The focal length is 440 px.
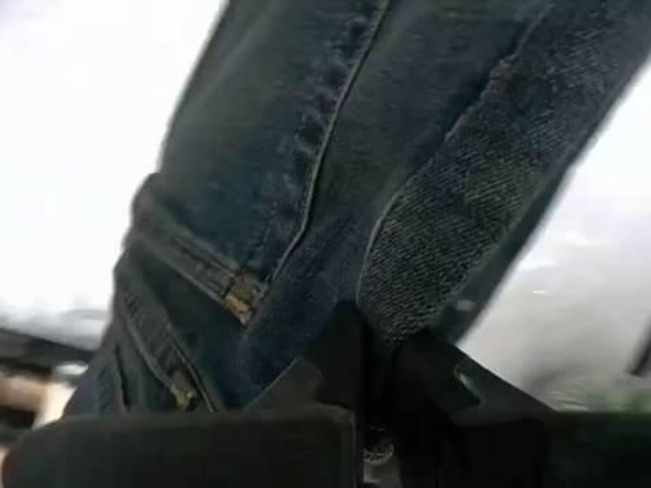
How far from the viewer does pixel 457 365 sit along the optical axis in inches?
2.81

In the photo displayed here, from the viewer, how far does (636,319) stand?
37.2 cm

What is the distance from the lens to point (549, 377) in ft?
1.229

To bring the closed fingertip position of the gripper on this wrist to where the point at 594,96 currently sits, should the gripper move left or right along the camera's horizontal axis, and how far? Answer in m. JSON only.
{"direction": "right", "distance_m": 0.047}

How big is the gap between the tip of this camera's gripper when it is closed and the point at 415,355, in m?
0.034

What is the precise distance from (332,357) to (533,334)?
33.6 centimetres

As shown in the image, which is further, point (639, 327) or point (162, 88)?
point (639, 327)

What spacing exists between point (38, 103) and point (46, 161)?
0.110 ft

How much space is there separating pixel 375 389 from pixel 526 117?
2.62 inches

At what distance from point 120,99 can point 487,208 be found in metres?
0.243

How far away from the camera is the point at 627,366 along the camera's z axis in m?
0.385

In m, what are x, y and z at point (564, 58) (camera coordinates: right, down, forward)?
(0.052, -0.040, 0.094)

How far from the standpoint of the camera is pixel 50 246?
0.279 metres

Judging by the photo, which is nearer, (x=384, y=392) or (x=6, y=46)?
(x=384, y=392)

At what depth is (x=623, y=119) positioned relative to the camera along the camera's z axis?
0.320 m

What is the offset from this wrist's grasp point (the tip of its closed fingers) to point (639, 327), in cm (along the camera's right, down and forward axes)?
(26.3, 5.2, 26.6)

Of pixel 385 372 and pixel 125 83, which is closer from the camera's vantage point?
pixel 385 372

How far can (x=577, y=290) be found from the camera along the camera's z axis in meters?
0.354

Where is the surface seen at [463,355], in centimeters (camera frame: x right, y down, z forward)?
(2.4, 1.9, 7.5)

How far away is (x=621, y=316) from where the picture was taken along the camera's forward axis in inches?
14.54

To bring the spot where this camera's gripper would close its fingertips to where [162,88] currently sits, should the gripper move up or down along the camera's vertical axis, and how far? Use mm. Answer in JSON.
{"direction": "up", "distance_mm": 113}

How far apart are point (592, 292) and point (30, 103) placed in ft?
1.385

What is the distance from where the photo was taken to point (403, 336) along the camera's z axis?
8.4cm

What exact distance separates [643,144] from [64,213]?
0.412 meters

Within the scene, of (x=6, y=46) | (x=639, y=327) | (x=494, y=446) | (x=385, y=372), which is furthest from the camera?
(x=639, y=327)

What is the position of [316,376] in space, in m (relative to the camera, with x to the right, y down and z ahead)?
(-0.001, 0.021, 0.068)

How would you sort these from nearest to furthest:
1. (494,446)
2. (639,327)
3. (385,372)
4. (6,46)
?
(494,446) → (385,372) → (6,46) → (639,327)
